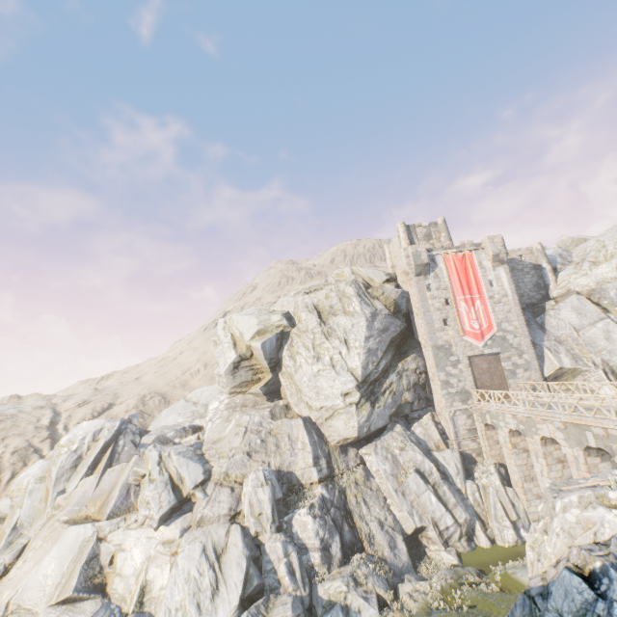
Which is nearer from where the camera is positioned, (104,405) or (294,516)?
(294,516)

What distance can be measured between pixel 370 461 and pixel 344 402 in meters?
4.77

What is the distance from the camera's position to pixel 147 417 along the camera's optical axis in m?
40.1

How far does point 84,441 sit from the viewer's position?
26266 mm

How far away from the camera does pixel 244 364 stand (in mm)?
30453

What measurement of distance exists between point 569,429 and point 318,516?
15.8 m

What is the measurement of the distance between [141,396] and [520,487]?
46.9 metres

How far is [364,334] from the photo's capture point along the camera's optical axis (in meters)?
27.0

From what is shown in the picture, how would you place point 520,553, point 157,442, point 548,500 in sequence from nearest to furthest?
point 548,500 < point 520,553 < point 157,442

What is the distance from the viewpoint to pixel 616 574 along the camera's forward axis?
15.8 feet

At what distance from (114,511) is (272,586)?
12.2m

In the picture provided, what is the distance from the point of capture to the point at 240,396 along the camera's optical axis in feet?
98.7

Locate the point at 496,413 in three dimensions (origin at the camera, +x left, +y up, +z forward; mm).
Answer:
(-13923, -7767, 22906)

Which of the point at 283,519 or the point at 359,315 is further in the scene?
the point at 359,315

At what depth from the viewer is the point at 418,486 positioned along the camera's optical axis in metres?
22.1

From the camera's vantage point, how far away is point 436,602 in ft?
50.6

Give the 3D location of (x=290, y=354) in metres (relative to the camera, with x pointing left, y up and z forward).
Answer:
(1.68, -4.32, 29.12)

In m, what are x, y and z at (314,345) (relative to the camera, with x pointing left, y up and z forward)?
(-0.57, -3.39, 28.20)

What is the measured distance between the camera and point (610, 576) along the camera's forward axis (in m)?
4.81

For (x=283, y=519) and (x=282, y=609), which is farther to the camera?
(x=283, y=519)

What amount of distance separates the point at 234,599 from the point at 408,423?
17.7 meters

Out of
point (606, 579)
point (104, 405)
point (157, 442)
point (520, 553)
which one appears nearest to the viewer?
point (606, 579)

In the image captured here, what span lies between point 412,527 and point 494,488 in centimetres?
694
